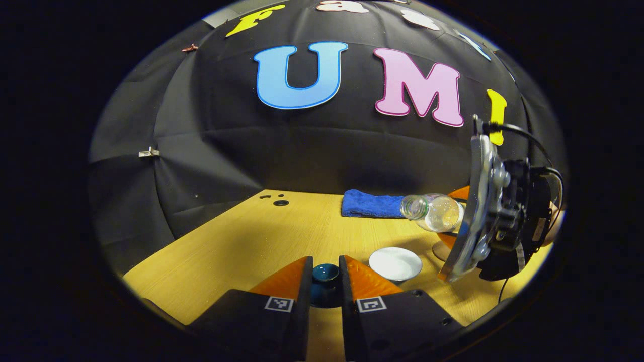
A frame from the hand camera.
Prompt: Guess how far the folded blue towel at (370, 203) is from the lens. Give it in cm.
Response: About 50.2 cm.

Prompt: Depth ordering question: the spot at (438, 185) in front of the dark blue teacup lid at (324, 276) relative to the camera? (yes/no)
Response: no

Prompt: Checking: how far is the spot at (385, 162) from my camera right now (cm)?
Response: About 51.8 cm.

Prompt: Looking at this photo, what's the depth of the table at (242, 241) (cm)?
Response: Depth: 30.9 cm.

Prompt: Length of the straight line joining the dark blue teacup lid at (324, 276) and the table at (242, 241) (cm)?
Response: Looks like 27.4 cm.

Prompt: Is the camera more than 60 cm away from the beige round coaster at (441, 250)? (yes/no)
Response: no

